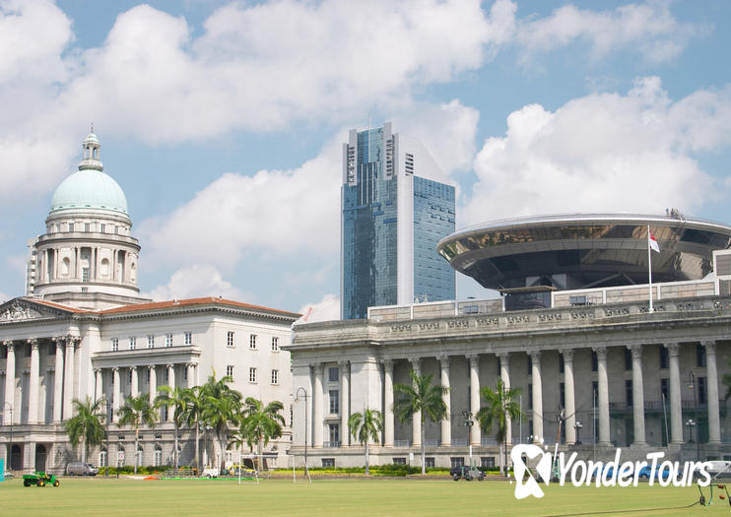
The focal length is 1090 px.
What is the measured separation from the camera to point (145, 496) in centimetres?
5738

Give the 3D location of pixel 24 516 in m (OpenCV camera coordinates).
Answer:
(-11.94, 9.03, 38.06)

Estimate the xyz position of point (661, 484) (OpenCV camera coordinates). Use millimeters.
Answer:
(19015, 14554, 69875)

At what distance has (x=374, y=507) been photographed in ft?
146

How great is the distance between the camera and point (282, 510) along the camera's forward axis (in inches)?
1656

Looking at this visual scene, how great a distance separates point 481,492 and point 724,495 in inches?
536

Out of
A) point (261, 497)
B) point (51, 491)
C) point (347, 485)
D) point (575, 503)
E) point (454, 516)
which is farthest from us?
point (347, 485)

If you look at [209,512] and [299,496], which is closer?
[209,512]

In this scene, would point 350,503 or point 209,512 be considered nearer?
point 209,512

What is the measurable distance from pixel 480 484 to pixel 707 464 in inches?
618

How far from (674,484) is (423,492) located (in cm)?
2026

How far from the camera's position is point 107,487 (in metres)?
76.3

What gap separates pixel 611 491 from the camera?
57.9 meters

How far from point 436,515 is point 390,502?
424 inches

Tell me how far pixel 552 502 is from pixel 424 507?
5843 mm

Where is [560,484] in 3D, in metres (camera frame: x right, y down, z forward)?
(12.92, 15.05, 72.25)

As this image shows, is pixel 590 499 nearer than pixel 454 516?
No

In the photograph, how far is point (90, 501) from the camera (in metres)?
51.2

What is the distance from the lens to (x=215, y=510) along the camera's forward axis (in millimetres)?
41906

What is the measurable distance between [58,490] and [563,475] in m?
32.4

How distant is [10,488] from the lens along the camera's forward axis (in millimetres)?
73688

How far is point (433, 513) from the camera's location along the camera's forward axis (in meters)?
39.9

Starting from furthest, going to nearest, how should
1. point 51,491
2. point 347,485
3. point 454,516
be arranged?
point 347,485
point 51,491
point 454,516
